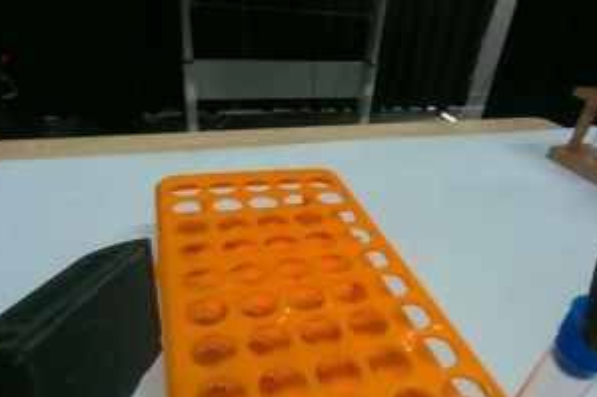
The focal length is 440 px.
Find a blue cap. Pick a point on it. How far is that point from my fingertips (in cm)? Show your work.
Where the fingertips would meet: at (366, 269), depth ≈ 11.4 cm
Blue cap: at (584, 364), depth ≈ 11.4 cm
Forward = object depth - fingertip depth = 11.4 - 11.4 = 0.0 cm
Right of the fingertips ≈ 5.8 cm
Down from the fingertips ≈ 2.5 cm
Distance = √(forward² + right² + down²) = √(0.0² + 5.8² + 2.5²) = 6.3 cm
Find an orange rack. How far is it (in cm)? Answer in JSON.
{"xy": [330, 384], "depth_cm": 16.8}
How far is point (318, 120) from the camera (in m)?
2.26
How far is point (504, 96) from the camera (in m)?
1.52
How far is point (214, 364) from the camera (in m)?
0.17
